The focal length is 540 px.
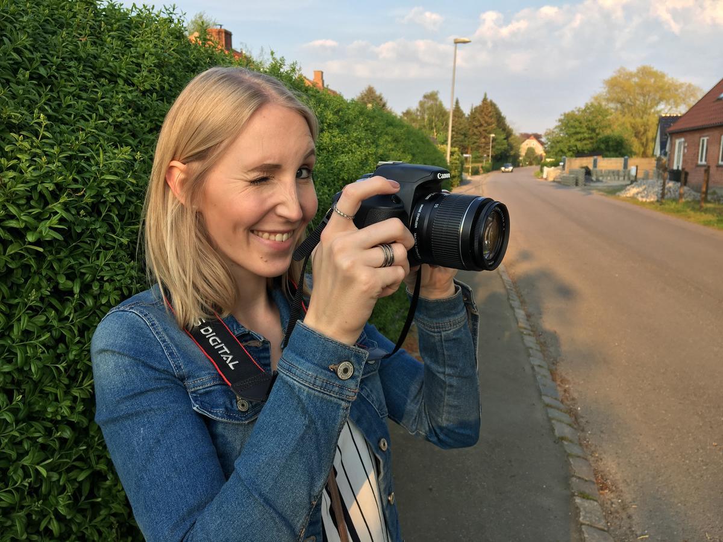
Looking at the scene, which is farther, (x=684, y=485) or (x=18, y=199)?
(x=684, y=485)

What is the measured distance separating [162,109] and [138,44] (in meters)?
0.31

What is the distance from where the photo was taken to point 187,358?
47.5 inches

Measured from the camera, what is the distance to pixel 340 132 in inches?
217

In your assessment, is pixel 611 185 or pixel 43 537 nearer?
pixel 43 537

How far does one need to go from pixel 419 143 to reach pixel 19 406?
12.2 meters

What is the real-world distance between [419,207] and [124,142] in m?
1.07

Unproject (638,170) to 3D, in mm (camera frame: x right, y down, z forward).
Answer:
(22598, -8171, 43938)

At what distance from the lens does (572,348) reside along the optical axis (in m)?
5.84

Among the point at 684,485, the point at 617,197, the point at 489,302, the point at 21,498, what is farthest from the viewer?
the point at 617,197

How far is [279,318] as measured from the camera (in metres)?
1.58

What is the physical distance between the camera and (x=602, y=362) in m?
5.42

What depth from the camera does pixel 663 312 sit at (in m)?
6.81

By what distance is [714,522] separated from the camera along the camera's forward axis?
312 cm

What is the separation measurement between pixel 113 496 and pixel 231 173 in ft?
3.26

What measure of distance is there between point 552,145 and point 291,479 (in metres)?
61.2

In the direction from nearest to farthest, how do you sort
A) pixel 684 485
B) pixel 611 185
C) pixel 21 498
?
pixel 21 498
pixel 684 485
pixel 611 185

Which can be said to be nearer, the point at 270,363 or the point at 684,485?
the point at 270,363

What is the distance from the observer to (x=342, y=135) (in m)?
5.30

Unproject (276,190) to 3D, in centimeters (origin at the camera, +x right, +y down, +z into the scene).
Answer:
(-21, -20, 132)

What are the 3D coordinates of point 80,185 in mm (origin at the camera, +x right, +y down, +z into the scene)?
(-781, -237, 1499)

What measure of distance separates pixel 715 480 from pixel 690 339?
276cm

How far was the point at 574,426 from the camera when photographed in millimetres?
4191
